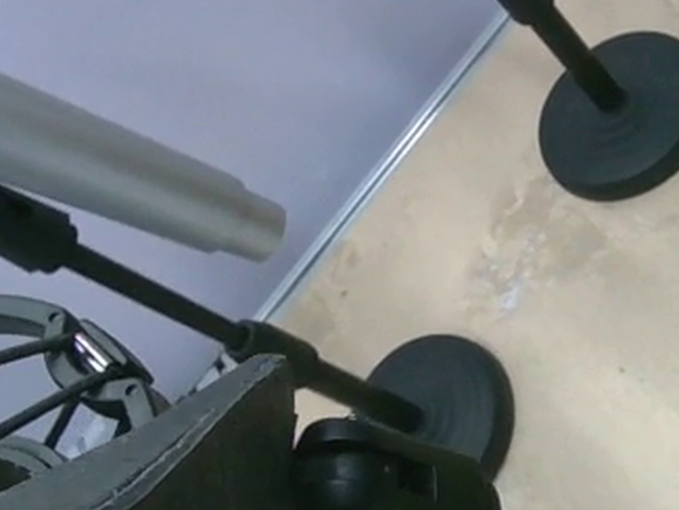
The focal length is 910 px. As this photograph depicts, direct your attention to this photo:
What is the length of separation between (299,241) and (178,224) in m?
0.368

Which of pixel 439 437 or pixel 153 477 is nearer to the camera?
pixel 153 477

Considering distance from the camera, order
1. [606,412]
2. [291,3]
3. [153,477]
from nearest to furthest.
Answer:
[153,477] < [606,412] < [291,3]

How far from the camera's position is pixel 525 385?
1.603ft

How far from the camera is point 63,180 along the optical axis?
323 millimetres

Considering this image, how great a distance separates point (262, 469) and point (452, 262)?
1.447 feet

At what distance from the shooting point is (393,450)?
0.527 feet

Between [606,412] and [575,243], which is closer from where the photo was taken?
[606,412]

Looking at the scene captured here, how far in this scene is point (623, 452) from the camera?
432 mm

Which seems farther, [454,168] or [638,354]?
[454,168]

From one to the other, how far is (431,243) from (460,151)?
68mm

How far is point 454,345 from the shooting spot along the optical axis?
0.514 meters

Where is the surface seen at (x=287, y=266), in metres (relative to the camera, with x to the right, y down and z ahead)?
(-0.036, 0.009, 0.707)

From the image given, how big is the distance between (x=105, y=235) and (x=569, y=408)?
34.4cm

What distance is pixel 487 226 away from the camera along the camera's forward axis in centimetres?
55.7

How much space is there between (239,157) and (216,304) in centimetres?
11.5

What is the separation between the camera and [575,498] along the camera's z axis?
0.439 metres

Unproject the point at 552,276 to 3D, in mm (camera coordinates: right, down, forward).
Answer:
(122, 13, 507)

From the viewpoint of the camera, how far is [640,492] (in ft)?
1.368

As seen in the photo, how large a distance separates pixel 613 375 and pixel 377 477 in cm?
32.7

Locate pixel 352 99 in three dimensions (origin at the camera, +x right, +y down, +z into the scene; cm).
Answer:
(1.1, -11.4, 67.7)

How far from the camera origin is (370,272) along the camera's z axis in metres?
0.610

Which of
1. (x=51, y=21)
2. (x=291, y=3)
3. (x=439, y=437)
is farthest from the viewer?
(x=291, y=3)
